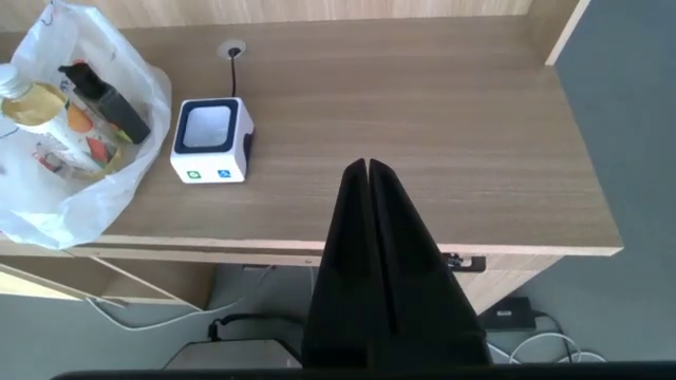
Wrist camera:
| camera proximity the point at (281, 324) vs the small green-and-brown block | not in this picture |
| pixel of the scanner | (211, 139) |
